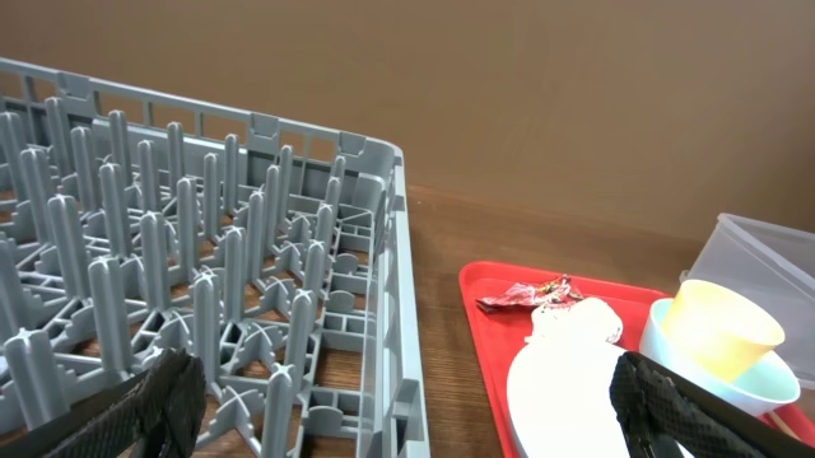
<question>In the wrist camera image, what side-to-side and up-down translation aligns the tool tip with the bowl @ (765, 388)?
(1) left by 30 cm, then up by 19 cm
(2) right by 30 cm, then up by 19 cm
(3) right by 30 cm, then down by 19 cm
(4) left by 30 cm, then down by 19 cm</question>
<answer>(3) right by 30 cm, then down by 19 cm</answer>
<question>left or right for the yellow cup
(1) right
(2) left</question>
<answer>(1) right</answer>
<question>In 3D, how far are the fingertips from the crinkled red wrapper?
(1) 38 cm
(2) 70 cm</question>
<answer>(1) 38 cm</answer>
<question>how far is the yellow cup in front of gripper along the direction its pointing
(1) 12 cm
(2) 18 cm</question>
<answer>(2) 18 cm</answer>
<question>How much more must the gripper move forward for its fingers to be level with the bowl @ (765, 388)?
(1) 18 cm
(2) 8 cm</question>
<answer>(1) 18 cm</answer>
